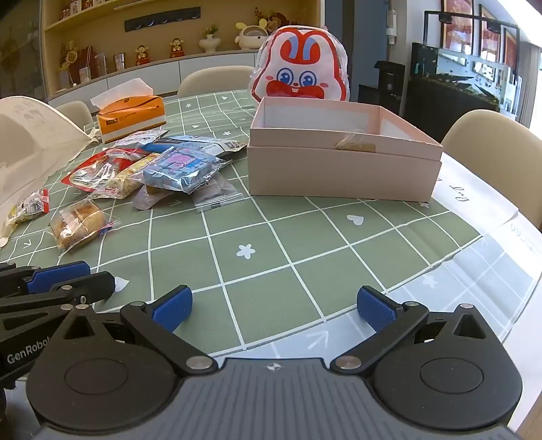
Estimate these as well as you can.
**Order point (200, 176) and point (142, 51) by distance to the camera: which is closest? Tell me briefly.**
Point (200, 176) sits closer.

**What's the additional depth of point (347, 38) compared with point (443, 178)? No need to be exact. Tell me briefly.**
Close to 82 inches.

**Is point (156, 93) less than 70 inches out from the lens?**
Yes

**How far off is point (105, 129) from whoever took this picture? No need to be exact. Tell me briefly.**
Roughly 16 inches.

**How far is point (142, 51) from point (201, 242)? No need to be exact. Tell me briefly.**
Around 62 inches.

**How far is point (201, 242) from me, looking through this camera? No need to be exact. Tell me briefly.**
8 inches from the camera.

